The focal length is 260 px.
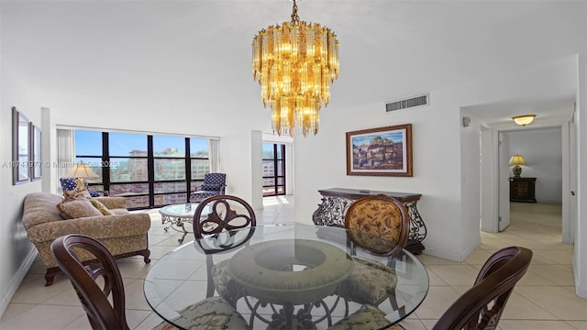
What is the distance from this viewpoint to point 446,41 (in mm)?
2088

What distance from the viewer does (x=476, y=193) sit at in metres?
3.72

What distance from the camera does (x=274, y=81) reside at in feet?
5.68

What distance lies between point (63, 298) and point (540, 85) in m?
5.00

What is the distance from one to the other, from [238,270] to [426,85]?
119 inches

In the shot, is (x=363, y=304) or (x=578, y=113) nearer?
(x=363, y=304)

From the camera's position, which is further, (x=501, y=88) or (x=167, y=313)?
(x=501, y=88)

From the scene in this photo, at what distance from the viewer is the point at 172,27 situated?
1.88m

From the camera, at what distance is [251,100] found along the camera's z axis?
390cm

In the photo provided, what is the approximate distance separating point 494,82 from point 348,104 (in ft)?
5.94

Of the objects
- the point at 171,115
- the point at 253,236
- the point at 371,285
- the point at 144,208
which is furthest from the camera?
the point at 144,208

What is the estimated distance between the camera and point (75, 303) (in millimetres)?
2266

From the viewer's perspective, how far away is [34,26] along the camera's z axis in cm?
184

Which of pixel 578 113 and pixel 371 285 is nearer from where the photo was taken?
pixel 371 285

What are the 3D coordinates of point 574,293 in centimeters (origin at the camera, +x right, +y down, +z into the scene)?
(257, 118, 240)

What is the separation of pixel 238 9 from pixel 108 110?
12.8 ft

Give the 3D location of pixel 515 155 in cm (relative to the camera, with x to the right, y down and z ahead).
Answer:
(680, -29, 802)

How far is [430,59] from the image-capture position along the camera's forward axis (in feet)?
7.98

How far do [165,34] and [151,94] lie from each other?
1815 mm

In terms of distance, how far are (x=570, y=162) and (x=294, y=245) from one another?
4355 mm

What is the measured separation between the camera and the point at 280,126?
77.3 inches

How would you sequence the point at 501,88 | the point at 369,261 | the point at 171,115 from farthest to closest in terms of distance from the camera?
the point at 171,115, the point at 501,88, the point at 369,261

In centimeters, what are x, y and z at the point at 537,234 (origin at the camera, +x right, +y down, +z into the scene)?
(404, 115, 436)
